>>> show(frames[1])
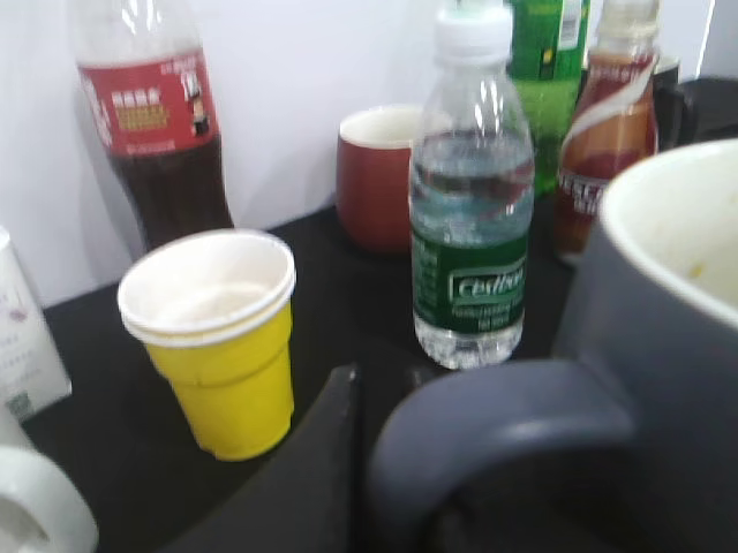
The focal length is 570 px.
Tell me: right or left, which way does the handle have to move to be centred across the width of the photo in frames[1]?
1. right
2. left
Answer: 1
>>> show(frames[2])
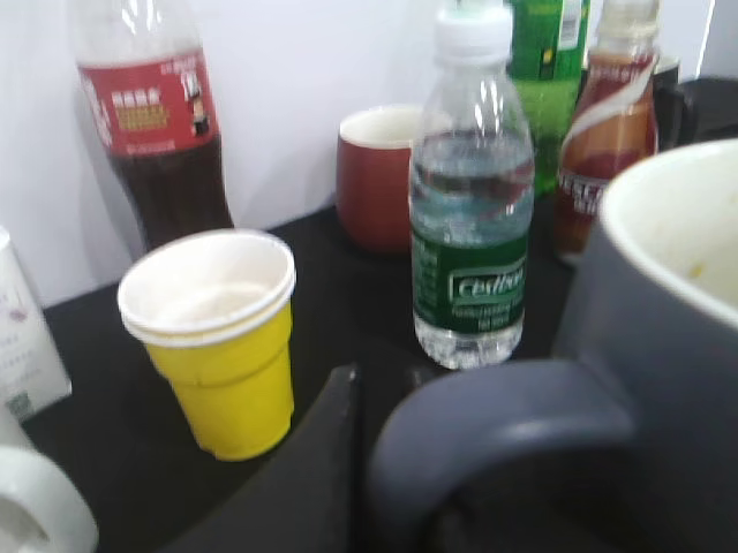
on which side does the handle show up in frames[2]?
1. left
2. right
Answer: 1
